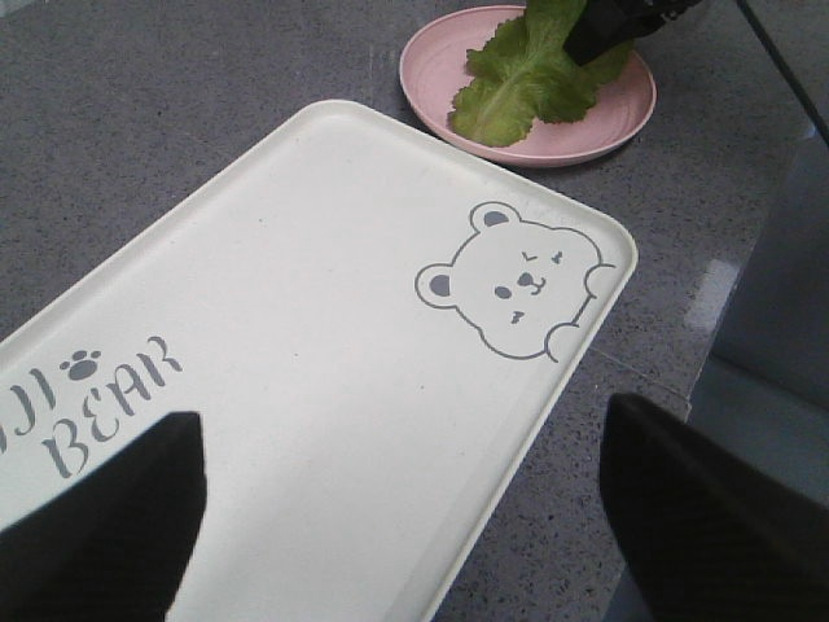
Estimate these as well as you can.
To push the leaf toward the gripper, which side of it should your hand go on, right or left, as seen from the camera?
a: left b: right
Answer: b: right
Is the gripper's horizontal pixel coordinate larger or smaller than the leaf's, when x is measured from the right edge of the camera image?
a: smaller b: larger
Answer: b: larger
